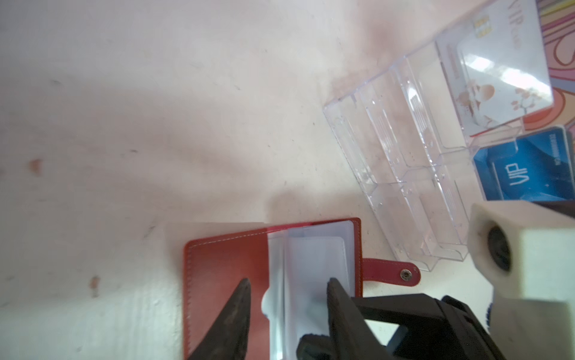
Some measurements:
Question: Estimate the camera's range to the white card near column 504, row 62.
A. 15.3 cm
B. 7.7 cm
Answer: A

Question: Estimate the camera's range to pixel column 165, row 340.
A. 22.0 cm
B. 12.3 cm
C. 3.8 cm
D. 6.8 cm
Answer: B

Question: Estimate the camera's range to pixel column 125, row 326.
A. 11.4 cm
B. 5.8 cm
Answer: A

Question: Estimate the camera's range to pixel column 103, row 88.
A. 11.1 cm
B. 1.8 cm
C. 6.0 cm
D. 3.3 cm
Answer: A

Question: Estimate the camera's range to pixel column 232, row 269.
A. 13.8 cm
B. 5.6 cm
C. 8.8 cm
D. 21.7 cm
Answer: A

Question: Estimate the camera's range to pixel column 139, row 279.
A. 5.9 cm
B. 11.7 cm
C. 46.7 cm
D. 23.4 cm
Answer: B

